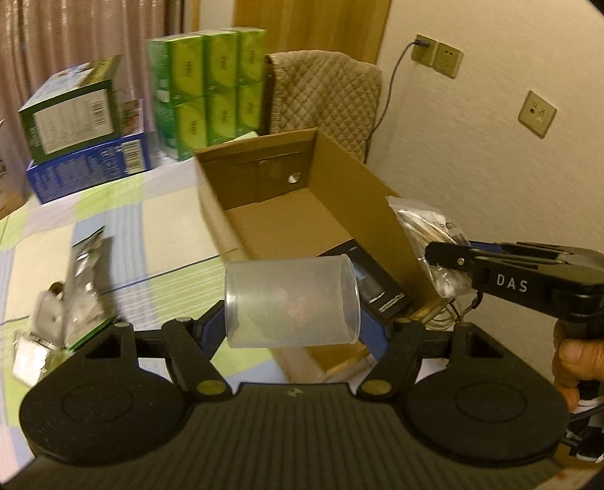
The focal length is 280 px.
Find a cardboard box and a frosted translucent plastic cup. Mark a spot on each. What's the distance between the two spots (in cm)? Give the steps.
Cardboard box: pixel (70, 114), depth ~ 34.7 cm
Frosted translucent plastic cup: pixel (301, 302), depth ~ 14.1 cm
Offset in the image plane ~ 47.9 cm
Depth offset = 34.7 - 14.1 = 20.6 cm
Total distance = sqrt(offset in the image plane**2 + depth offset**2) = sqrt(47.9**2 + 20.6**2) = 52.1 cm
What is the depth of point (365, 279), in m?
0.354
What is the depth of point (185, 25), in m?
0.976
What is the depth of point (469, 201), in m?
0.694
